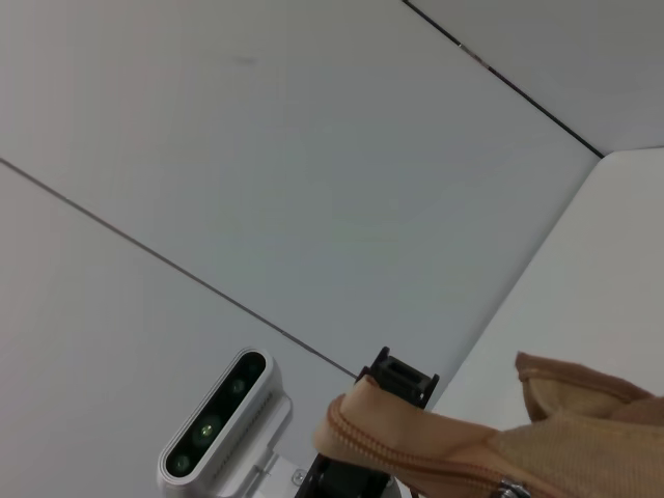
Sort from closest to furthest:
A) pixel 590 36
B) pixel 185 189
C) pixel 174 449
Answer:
pixel 174 449, pixel 590 36, pixel 185 189

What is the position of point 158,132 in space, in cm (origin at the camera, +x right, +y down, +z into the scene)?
(-20.2, -13.2, 70.6)

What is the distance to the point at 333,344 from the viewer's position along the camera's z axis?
77.8cm

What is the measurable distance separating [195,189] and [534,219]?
42.4cm

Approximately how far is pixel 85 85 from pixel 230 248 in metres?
0.23

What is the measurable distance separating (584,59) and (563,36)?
1.36 inches

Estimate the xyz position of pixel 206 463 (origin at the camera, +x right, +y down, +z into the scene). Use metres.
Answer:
(-0.076, 0.123, 0.366)

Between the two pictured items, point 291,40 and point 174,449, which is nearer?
point 174,449

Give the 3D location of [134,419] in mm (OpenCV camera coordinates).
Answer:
(-240, 199, 744)

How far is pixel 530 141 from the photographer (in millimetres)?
791

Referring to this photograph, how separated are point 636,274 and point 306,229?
358 millimetres

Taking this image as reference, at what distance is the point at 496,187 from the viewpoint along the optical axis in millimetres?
790

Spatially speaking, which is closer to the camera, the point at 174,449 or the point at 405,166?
the point at 174,449

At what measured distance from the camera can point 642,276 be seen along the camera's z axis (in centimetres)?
59.8

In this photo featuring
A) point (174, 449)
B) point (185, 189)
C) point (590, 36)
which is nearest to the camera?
point (174, 449)

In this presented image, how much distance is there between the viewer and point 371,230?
768mm

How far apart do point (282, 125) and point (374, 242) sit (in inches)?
7.02

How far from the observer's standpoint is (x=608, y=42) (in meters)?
0.61

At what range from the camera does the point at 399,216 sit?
2.533ft

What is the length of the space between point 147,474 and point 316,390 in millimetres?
222

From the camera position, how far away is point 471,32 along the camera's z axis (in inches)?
28.67

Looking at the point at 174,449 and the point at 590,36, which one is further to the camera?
the point at 590,36

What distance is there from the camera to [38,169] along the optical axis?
0.69 m
